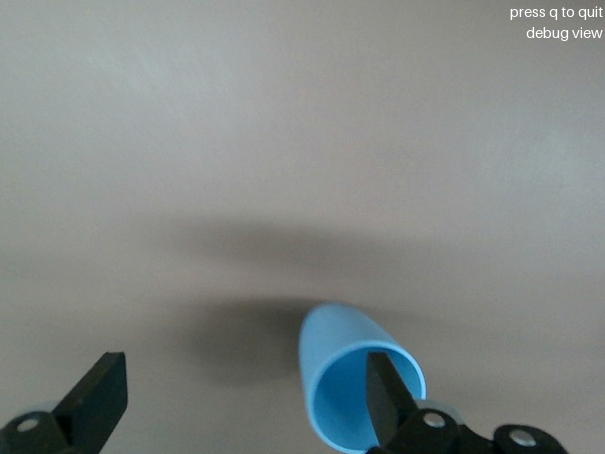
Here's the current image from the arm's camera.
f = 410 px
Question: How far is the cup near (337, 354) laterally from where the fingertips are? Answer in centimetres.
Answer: Right 4.9 centimetres

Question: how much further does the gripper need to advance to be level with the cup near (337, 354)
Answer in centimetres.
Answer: ~7.8 centimetres

